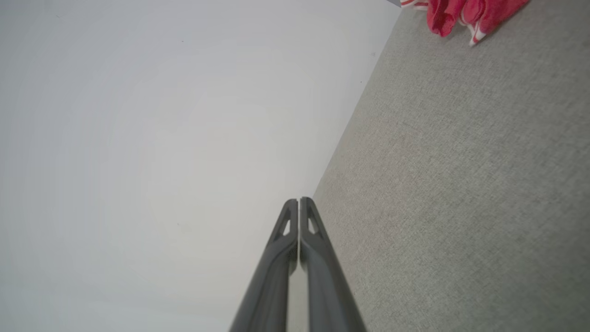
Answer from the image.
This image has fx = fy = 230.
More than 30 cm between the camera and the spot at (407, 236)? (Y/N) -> N
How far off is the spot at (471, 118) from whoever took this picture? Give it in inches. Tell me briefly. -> The spot at (471, 118) sits 6.6 in from the camera.
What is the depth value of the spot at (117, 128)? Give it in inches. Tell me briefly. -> The spot at (117, 128) has a depth from the camera of 19.6 in.
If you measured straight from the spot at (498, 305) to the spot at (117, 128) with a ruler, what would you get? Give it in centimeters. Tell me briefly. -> Straight-line distance, the spot at (498, 305) to the spot at (117, 128): 65.4 cm.
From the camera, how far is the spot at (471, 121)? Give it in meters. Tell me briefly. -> In camera coordinates, the spot at (471, 121) has a depth of 0.168 m.
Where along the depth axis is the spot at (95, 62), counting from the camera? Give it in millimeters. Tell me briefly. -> The camera is separated from the spot at (95, 62) by 438 mm.
